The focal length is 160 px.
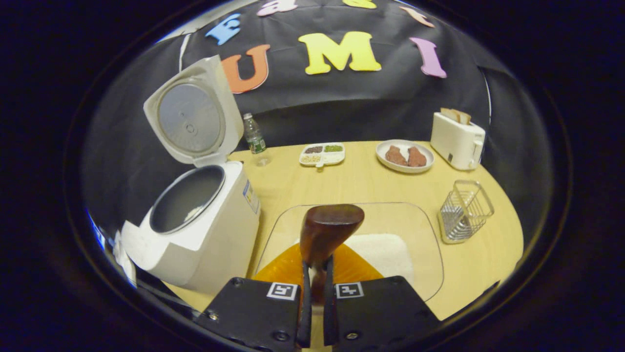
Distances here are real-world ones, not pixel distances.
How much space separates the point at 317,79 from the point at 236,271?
788 mm

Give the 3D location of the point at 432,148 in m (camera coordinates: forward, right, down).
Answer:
(0.484, 0.478, -0.138)

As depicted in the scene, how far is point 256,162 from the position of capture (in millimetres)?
575

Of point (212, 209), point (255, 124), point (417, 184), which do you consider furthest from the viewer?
point (255, 124)

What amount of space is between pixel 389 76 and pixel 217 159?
0.765 meters

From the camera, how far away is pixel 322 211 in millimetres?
80

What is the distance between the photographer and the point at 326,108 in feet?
2.144

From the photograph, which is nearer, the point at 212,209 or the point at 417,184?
the point at 212,209

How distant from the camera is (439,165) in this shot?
390 millimetres

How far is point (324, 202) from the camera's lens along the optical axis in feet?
1.194

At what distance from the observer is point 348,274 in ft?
0.274

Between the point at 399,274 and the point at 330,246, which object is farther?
the point at 399,274

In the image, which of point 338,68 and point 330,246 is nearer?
point 330,246

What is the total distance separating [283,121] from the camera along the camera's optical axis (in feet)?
2.336

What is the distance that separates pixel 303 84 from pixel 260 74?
232mm

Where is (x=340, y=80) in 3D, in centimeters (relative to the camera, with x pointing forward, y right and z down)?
(56.8, 12.2, -50.1)

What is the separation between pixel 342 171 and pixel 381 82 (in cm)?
52.8

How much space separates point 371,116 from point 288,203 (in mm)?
582

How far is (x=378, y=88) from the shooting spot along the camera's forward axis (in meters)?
0.555

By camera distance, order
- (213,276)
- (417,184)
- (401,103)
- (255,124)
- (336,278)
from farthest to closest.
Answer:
(401,103) > (255,124) > (417,184) > (213,276) > (336,278)

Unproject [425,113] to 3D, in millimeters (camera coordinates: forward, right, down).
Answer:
(567, 558, -371)

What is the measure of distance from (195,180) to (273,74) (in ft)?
2.135

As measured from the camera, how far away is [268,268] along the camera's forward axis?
0.301 feet
